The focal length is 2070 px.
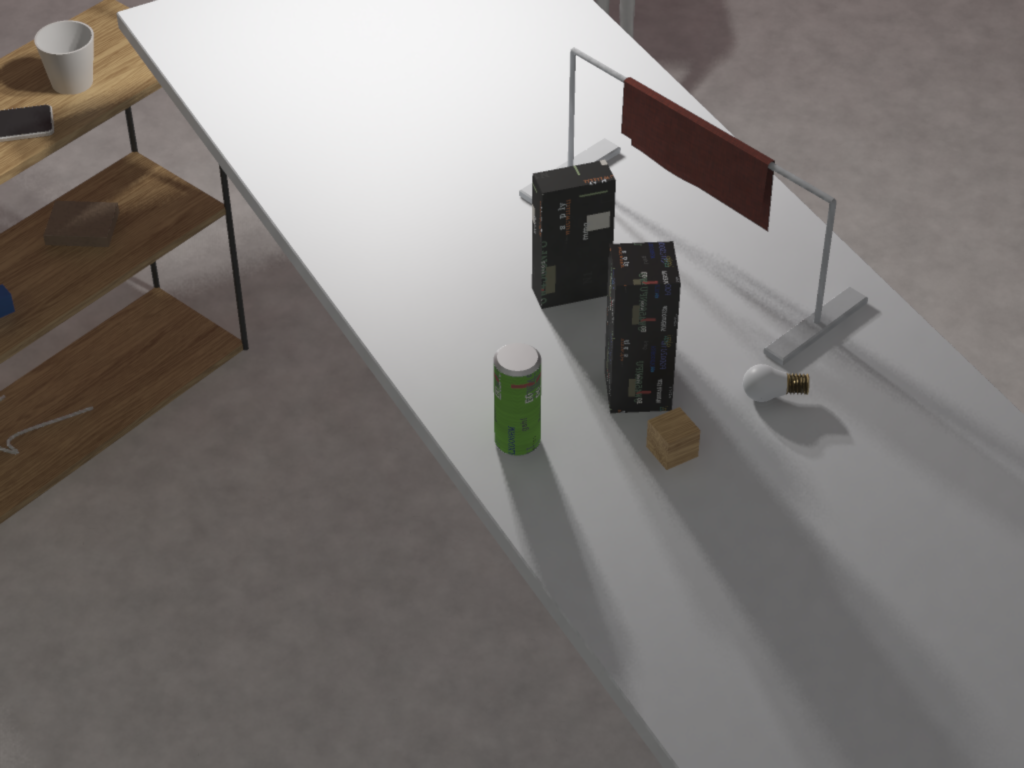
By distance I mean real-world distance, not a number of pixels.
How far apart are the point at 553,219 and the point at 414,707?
102.4 cm

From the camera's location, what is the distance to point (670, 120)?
250.0cm

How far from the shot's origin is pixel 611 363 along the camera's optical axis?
235.5 centimetres

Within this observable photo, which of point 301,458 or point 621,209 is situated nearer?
point 621,209

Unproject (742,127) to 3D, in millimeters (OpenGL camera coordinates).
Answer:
(469, 522, -4214)

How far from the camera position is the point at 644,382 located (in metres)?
2.37

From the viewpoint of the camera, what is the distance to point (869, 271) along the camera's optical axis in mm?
2582

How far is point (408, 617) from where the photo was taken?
3.30 metres

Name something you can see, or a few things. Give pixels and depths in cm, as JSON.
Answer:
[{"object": "bulb", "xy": [773, 383], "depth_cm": 238.9}, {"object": "can", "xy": [517, 399], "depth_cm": 228.7}]

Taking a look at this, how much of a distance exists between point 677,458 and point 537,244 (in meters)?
0.33

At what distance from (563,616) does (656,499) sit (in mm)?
197

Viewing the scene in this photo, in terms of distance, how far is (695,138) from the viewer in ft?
8.14

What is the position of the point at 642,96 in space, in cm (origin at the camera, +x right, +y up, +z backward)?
(15.9, 35.0, -251.8)

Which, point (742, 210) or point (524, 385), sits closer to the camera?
point (524, 385)

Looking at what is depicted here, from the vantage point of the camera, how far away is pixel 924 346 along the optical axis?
2.48 meters

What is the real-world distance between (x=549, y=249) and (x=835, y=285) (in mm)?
370

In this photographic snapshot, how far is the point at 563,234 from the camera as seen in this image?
96.82 inches
